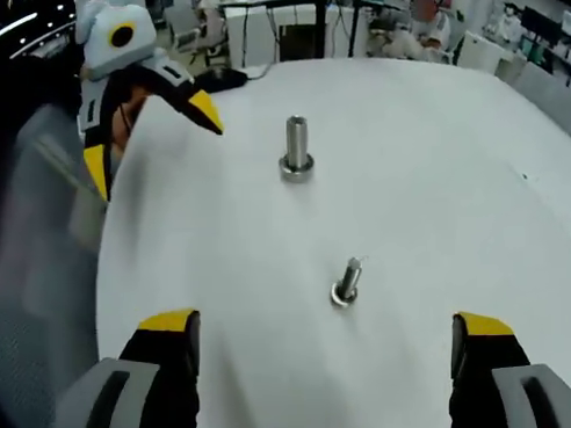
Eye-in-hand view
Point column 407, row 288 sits 17.6 cm from the camera.
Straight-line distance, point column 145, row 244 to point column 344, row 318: 19.7 cm.
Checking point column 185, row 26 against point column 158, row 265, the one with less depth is point column 158, row 265.
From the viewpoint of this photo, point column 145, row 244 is 21.9 cm away.
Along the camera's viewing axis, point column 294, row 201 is 23.9 cm out.
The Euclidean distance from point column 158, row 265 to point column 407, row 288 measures 22.0 cm.
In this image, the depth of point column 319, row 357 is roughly 15.1 cm.
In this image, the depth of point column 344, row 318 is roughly 16.8 cm.
